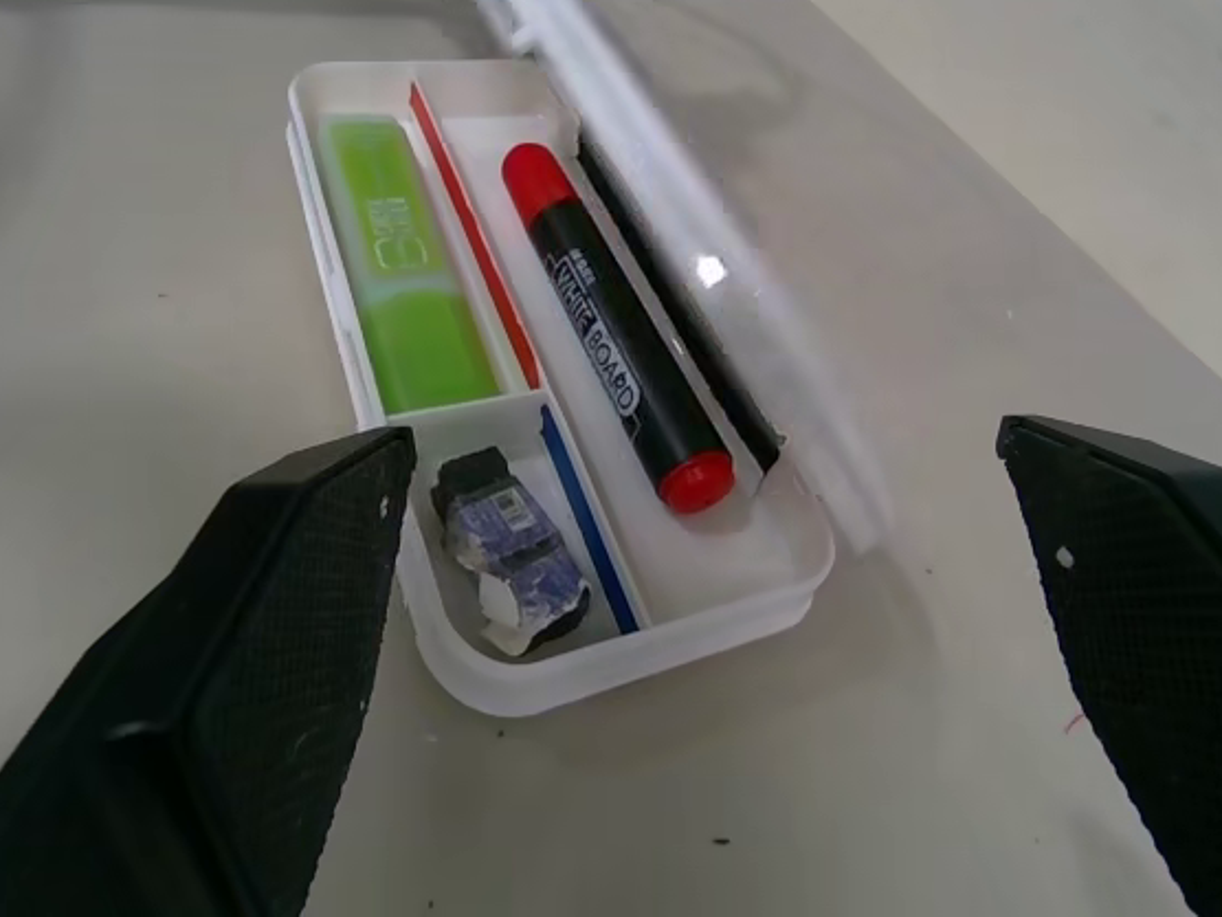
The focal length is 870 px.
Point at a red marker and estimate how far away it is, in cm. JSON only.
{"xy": [684, 456], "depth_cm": 19.0}
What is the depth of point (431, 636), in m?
0.162
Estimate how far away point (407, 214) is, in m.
0.232
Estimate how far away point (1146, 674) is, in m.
0.075
